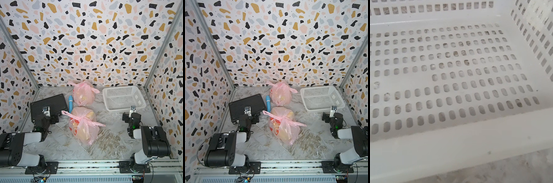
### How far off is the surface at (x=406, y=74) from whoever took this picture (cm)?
22.1 centimeters

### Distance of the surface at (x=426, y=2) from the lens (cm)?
26.5 centimeters

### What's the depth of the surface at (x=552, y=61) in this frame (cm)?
21.3 centimeters

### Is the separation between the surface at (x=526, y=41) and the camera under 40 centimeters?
yes

